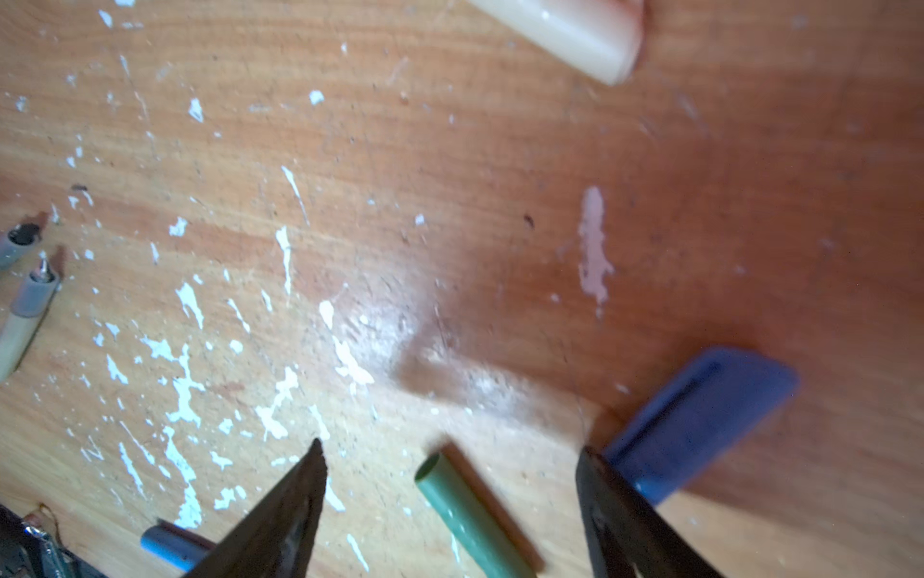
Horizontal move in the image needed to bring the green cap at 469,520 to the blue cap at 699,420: right.
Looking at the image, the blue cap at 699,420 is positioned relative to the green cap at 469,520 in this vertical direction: up.
